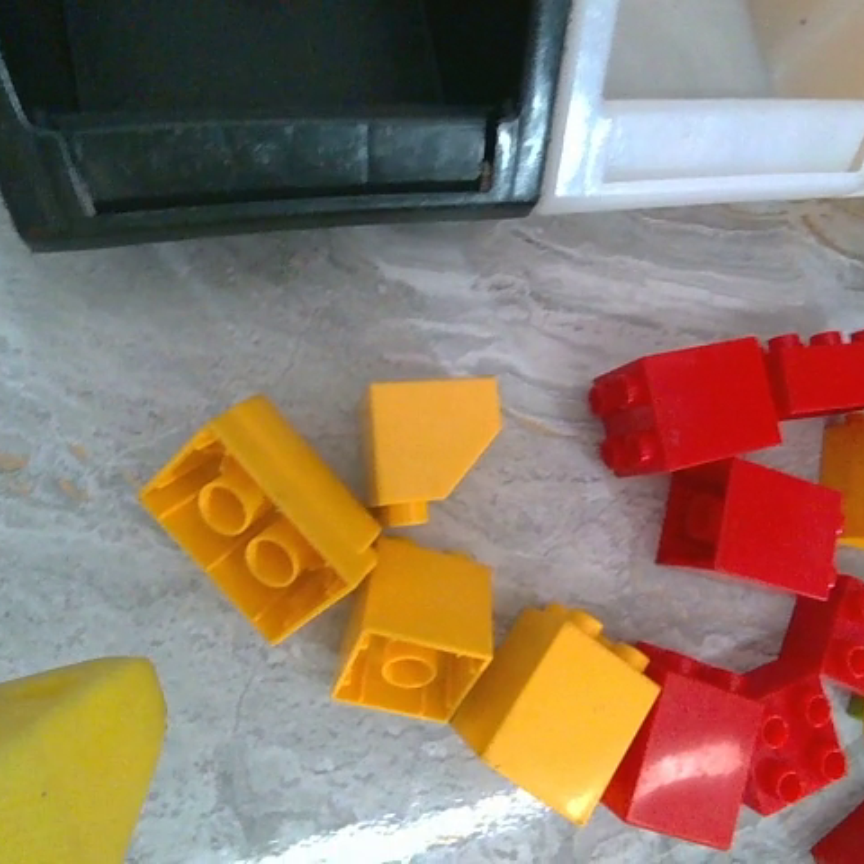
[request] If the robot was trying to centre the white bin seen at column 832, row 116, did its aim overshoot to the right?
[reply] no
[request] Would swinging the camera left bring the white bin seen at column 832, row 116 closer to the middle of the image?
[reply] no
